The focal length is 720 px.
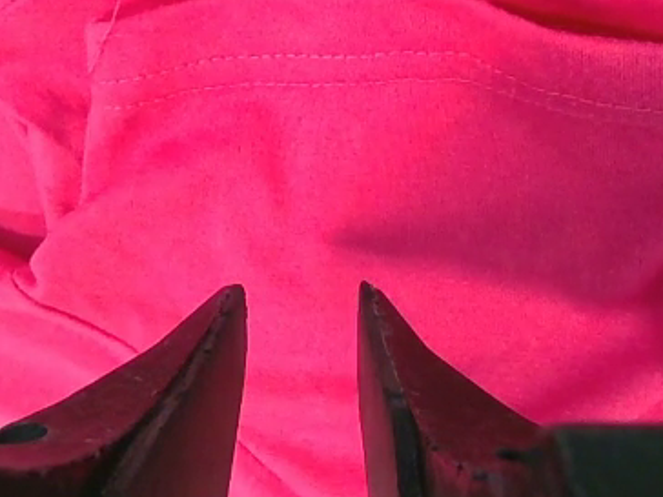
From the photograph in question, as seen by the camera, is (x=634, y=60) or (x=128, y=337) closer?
(x=634, y=60)

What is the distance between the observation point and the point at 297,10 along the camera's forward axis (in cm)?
14.6

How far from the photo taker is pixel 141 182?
6.72 inches

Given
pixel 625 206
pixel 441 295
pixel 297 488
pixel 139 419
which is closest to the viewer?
pixel 139 419

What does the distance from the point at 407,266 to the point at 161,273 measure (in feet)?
0.204

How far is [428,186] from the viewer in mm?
157

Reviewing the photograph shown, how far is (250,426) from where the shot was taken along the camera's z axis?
0.646 feet

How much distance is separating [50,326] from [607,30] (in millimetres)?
157

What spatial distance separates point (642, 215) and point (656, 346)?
0.099 feet

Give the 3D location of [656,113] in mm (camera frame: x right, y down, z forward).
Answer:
(57, -24, 125)

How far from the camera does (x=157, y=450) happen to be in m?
0.073

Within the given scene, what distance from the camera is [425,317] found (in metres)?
0.174

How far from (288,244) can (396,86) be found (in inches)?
1.84

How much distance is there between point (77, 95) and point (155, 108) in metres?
0.022

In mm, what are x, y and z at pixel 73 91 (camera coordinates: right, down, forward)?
(-61, -37, 167)

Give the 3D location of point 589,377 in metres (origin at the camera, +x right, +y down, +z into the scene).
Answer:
(0.059, 0.030, 0.167)

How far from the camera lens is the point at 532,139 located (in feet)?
0.477

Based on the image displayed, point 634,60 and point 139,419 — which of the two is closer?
point 139,419

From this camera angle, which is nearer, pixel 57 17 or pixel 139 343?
pixel 57 17

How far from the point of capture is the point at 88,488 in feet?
0.175

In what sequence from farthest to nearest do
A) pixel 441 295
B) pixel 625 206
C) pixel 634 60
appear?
pixel 441 295
pixel 625 206
pixel 634 60

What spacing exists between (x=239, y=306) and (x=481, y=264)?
59 millimetres

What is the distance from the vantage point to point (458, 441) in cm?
7.2
